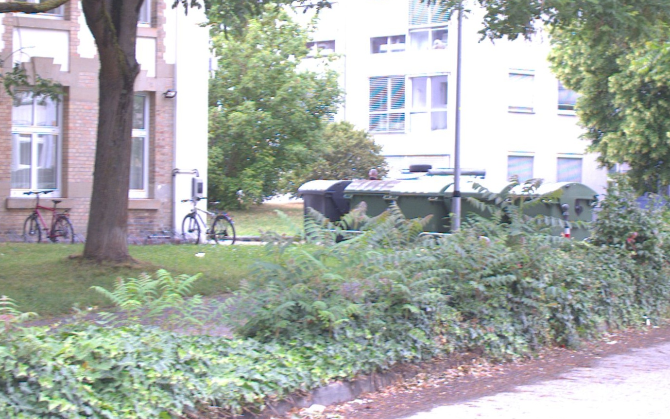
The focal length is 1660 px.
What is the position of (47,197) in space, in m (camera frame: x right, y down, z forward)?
(-5.87, -0.24, 33.91)

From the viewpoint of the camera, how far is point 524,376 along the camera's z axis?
12.5 m

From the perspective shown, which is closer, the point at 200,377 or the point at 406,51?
the point at 200,377

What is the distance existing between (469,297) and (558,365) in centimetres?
108

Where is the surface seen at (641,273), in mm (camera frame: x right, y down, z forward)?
(3082, 642, 16896)

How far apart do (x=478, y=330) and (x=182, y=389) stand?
4782 mm

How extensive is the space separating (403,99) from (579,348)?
167 feet

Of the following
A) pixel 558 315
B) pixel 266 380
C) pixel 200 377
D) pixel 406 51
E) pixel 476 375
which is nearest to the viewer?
pixel 200 377

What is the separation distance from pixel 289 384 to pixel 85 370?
1732mm

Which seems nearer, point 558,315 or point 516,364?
point 516,364

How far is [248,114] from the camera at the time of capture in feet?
165

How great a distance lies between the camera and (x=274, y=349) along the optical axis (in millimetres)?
10704

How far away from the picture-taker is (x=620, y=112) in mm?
47572

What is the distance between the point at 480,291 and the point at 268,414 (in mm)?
4187

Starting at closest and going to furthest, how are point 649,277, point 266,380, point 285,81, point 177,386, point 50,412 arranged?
point 50,412, point 177,386, point 266,380, point 649,277, point 285,81

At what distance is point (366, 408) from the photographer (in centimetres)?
1028

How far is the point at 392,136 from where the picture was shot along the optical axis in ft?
214

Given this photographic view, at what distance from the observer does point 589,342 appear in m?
14.4

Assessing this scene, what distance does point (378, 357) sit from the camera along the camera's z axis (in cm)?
1084

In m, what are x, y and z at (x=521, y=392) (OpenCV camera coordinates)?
(1.29, 1.26, 11.61)

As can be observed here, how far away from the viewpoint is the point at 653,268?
1755 cm

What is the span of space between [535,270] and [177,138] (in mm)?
22342

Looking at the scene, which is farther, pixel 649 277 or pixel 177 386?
pixel 649 277
